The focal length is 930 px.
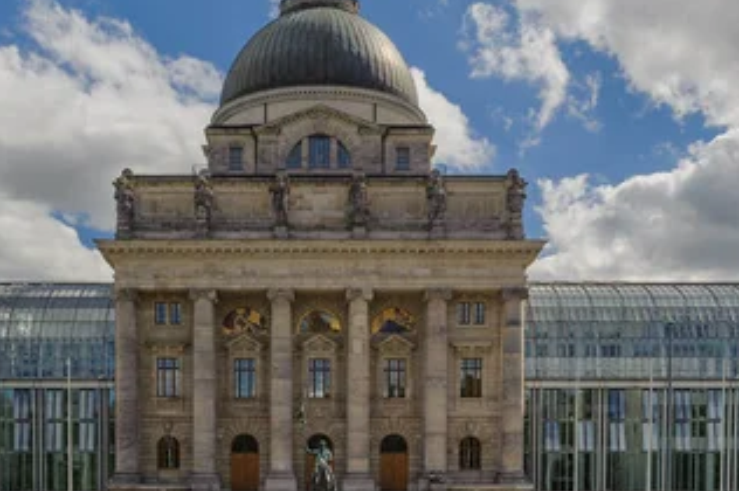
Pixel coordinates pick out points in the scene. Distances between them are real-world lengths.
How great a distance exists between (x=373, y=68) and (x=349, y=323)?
2149 cm

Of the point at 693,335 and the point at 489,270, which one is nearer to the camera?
the point at 489,270

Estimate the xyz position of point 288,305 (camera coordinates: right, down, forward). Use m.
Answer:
(-5.37, 3.97, 61.22)

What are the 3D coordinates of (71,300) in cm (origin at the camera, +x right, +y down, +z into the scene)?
(-2450, 451, 7502)

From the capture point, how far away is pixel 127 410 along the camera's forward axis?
60.5m

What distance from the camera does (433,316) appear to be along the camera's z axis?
61631 millimetres

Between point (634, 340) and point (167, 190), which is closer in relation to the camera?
point (167, 190)

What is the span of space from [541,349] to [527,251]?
1524cm

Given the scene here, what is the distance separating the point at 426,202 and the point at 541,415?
69.0ft

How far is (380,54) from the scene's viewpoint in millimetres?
73240

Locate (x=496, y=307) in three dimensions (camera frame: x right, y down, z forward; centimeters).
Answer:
(858, 422, 6307)

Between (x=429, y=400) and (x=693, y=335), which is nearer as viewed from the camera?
(x=429, y=400)

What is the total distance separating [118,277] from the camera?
200 ft

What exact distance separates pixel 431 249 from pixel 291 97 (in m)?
17.0

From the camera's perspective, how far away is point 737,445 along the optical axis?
72824 mm

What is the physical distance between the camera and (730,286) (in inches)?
3134

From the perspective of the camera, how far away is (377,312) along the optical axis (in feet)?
208

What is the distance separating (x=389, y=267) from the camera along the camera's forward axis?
61.8m

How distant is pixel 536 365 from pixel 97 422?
3486cm

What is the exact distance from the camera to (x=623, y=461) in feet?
235

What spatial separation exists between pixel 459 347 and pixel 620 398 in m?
17.6
